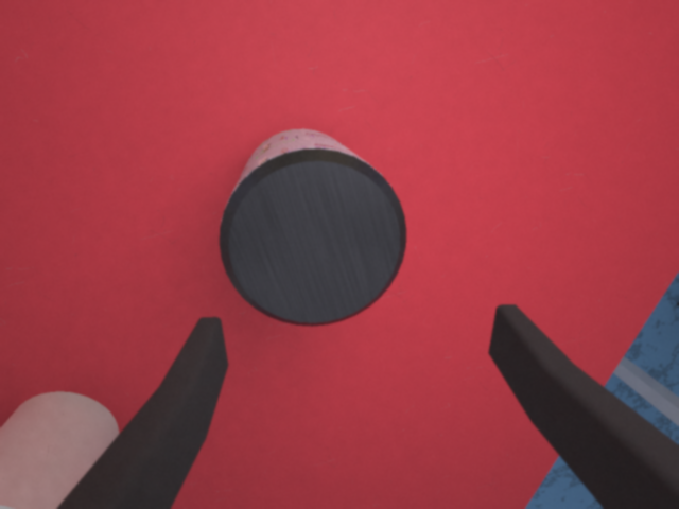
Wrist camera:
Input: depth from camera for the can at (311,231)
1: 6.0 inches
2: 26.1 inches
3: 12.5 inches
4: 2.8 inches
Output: 1
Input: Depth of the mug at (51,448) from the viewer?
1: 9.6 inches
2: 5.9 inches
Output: 1
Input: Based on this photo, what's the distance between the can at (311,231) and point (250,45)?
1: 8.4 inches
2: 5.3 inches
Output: 2
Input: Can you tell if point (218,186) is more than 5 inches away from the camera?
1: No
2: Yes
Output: 2
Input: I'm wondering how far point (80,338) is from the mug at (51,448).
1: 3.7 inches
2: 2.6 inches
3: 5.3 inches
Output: 2
